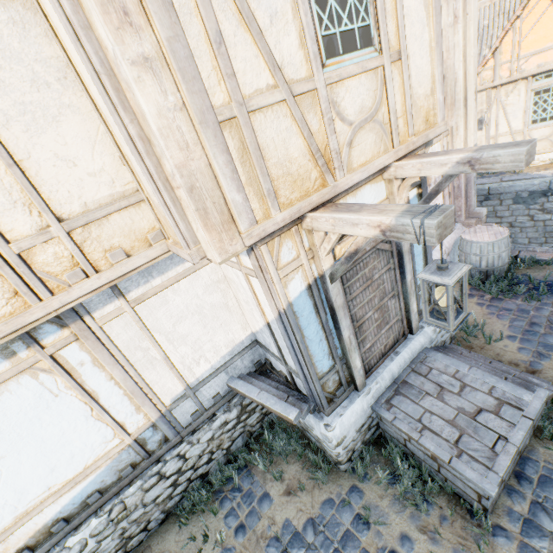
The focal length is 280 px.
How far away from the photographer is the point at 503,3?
12.2 m

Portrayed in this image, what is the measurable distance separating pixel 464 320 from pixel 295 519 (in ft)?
12.4

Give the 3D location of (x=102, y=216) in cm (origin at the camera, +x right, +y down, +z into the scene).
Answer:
(-176, -61, 279)

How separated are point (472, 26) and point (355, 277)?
21.2ft

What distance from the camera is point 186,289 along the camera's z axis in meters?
4.09

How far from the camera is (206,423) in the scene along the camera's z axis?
469 centimetres

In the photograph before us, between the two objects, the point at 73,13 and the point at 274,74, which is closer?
the point at 73,13

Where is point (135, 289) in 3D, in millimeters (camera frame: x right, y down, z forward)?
(-1890, 179, 3699)

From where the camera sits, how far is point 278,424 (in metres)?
5.25

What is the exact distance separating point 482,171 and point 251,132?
2307 millimetres

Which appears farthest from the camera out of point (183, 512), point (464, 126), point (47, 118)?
point (464, 126)

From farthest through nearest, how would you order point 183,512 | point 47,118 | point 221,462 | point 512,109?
point 512,109 > point 221,462 > point 183,512 > point 47,118

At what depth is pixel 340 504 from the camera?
3984 millimetres

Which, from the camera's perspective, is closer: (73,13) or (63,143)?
(73,13)

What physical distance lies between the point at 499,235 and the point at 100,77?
7.69 metres

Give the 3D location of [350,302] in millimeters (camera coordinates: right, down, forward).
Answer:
(1007, 359, 3768)

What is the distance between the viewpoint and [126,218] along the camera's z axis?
116 inches

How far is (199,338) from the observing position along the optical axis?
14.4 feet

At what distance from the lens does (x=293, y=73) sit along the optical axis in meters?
2.39

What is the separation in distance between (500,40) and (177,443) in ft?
49.9

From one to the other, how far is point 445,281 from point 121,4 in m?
2.84

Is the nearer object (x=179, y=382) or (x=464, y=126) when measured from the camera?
(x=179, y=382)

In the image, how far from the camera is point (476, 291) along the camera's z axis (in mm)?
6578
